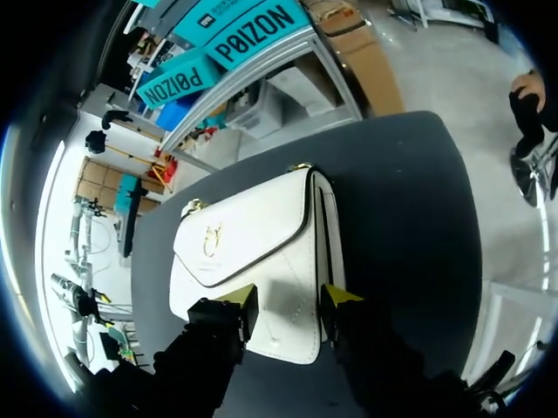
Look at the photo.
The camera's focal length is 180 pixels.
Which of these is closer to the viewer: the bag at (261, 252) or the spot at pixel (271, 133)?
bag at (261, 252)
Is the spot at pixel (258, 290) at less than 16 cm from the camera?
yep
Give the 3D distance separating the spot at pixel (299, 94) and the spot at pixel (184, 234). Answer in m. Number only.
1.024
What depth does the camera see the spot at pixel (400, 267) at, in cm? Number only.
11.6
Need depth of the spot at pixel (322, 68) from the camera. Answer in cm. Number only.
83.0
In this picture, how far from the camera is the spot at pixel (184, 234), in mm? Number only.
190
